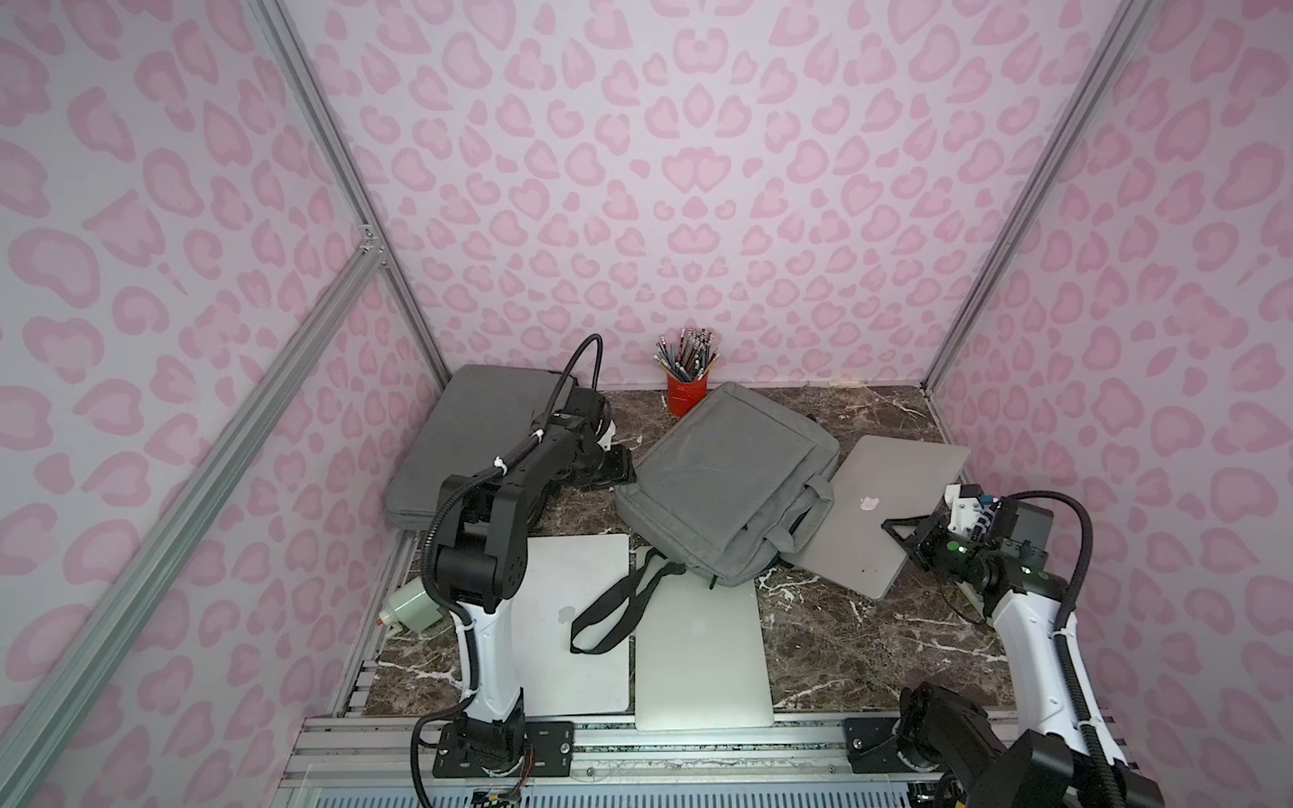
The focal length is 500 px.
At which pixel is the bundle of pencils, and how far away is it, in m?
(688, 361), 1.113 m
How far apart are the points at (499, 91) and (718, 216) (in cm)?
41.8
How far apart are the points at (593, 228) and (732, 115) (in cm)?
31.4
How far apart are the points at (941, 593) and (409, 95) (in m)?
1.226
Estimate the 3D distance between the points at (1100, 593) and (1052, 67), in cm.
81.8
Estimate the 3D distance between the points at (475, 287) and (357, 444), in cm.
39.0
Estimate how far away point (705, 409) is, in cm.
110.8
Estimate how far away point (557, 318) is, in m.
1.122
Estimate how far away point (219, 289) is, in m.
0.648
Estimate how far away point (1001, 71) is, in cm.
77.8
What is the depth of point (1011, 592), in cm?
55.2
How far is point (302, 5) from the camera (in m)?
0.709
